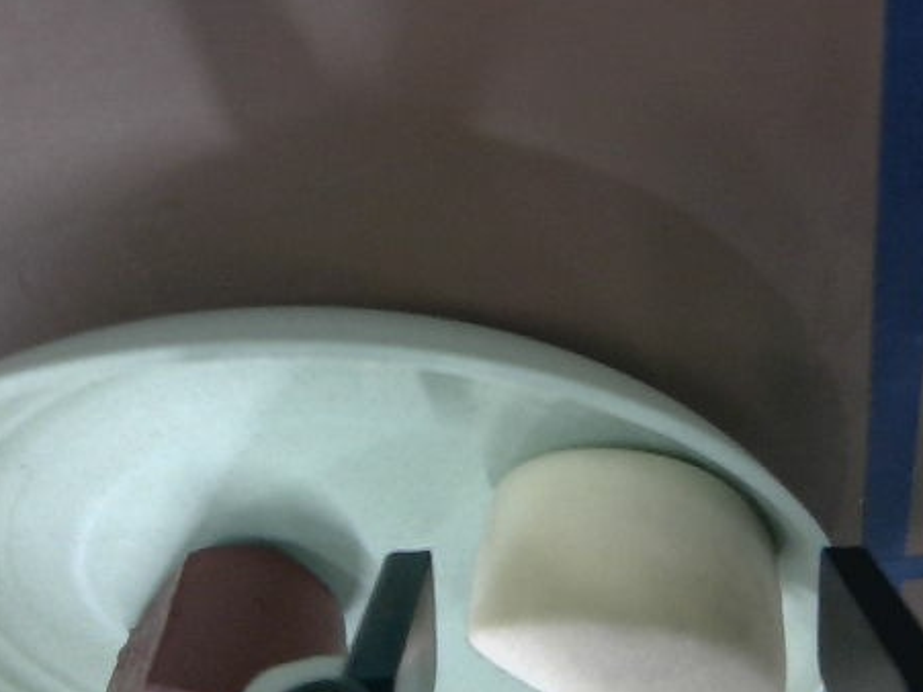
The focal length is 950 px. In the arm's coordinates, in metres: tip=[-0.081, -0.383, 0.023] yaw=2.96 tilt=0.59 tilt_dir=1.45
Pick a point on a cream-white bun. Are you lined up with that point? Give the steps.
Cream-white bun: at (627, 582)
Spot straight below the gripper: (623, 597)
Error right in the picture ~ -0.001 m
Error up in the picture ~ 0.011 m
Picture right, in the arm's axes = (cos(yaw), sin(yaw)) = (cos(2.96), sin(2.96)) = (-0.984, 0.181)
Picture up, in the arm's axes = (-sin(yaw), cos(yaw)) = (-0.181, -0.984)
Move = error right * picture right + error up * picture up = -0.001 * (-0.984, 0.181) + 0.011 * (-0.181, -0.984) = (-0.001, -0.011) m
Goal = tip + move = (-0.081, -0.383) + (-0.001, -0.011) = (-0.082, -0.394) m
Length of the move = sqrt((-0.001)**2 + (-0.011)**2) = 0.011 m
Lined up (within 0.02 m)? 0.011 < 0.02, so yes
